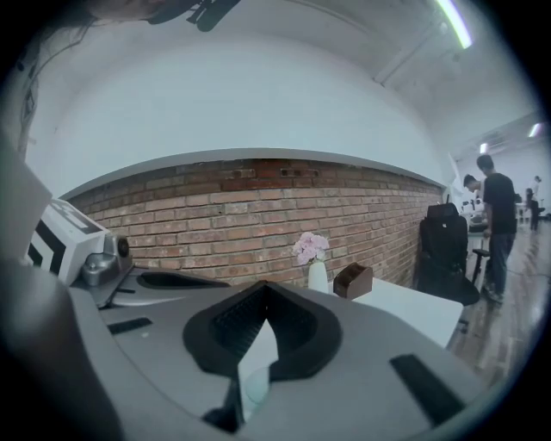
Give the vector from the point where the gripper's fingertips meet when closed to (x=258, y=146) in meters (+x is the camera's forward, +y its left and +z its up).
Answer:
(0.389, 0.041, 0.357)

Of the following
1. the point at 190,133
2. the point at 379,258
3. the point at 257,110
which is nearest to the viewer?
the point at 190,133

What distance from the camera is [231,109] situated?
0.482 metres

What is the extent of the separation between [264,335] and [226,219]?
1.595 ft

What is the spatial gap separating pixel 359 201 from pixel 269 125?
0.697 m

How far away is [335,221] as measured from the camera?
69.1 centimetres

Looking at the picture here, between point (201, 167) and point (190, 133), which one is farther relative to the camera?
point (201, 167)

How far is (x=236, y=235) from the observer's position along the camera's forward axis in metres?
0.586

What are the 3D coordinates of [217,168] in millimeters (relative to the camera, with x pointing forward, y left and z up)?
(593, 262, 257)

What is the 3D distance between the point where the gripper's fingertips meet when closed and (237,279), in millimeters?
534

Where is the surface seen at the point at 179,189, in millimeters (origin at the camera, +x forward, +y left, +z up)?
(550, 442, 148)

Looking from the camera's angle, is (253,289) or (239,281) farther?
(239,281)

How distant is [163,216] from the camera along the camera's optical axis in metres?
0.524

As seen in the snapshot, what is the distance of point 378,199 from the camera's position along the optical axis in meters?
0.784

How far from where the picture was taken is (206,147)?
1.483 ft

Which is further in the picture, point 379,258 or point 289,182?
point 379,258

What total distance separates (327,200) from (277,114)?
520 millimetres

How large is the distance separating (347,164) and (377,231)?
0.504m

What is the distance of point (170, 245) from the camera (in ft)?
1.716

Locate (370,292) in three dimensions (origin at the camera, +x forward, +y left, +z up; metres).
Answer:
(0.452, -0.448, -0.323)

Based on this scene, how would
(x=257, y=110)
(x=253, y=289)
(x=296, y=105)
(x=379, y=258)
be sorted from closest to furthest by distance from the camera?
(x=253, y=289)
(x=257, y=110)
(x=296, y=105)
(x=379, y=258)

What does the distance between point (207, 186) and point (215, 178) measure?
53mm

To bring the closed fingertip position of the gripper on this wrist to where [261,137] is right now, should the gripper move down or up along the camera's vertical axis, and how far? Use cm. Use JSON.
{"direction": "up", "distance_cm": 40.7}

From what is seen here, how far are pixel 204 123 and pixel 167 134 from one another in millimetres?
174

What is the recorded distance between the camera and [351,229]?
71.0 centimetres

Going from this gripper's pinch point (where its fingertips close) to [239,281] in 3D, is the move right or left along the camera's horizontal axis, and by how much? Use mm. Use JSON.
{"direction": "left", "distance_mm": 136}

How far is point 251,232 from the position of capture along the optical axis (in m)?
0.601
